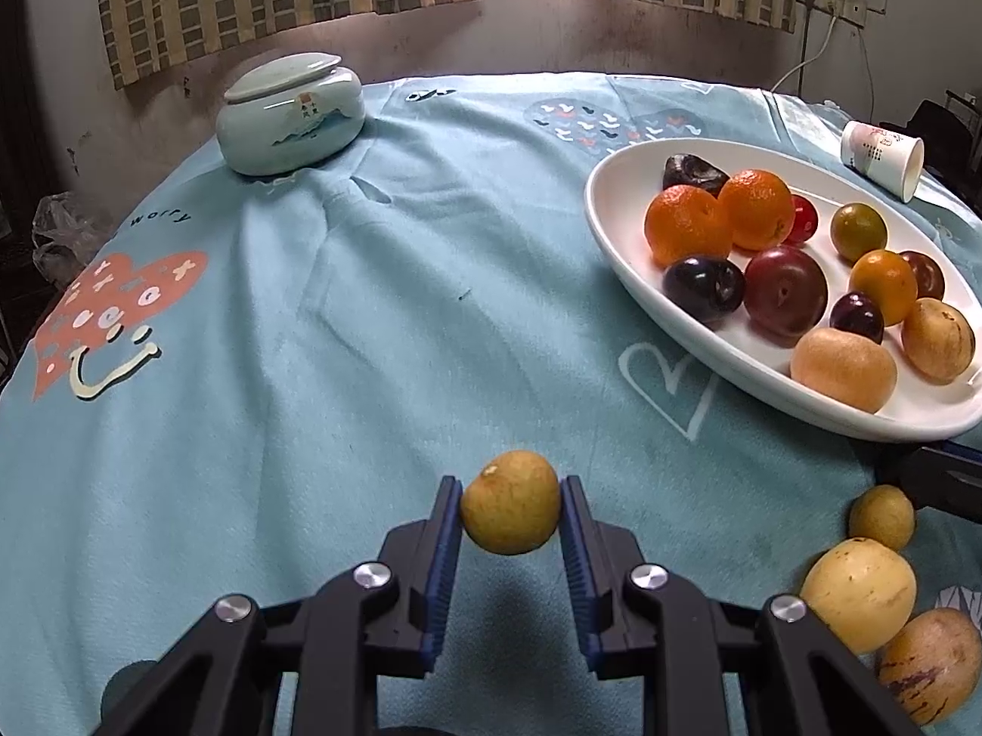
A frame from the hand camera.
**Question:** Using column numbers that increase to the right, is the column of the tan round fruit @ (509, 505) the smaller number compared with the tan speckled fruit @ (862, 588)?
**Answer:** yes

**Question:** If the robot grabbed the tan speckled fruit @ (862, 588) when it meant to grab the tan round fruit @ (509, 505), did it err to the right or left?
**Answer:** right

